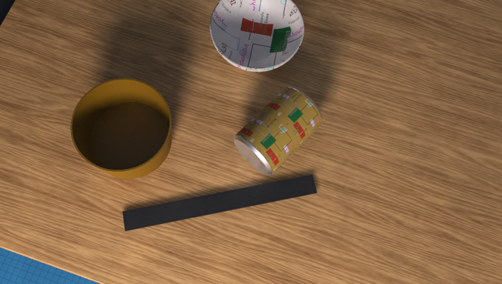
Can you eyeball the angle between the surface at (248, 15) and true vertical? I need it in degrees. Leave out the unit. 50
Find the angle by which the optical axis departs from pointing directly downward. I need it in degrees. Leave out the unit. 18
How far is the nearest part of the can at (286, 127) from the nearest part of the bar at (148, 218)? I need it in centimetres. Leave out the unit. 1.5
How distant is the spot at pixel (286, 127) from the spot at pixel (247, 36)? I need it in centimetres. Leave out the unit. 19.6
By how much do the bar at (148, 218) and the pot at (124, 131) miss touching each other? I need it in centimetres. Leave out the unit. 4.3
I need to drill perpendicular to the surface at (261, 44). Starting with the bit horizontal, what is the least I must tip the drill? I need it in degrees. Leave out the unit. 90
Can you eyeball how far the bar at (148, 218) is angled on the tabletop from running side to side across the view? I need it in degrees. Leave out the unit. 12
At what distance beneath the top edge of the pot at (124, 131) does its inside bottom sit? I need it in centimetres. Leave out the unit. 6.3
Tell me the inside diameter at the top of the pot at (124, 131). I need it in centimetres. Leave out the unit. 12.6
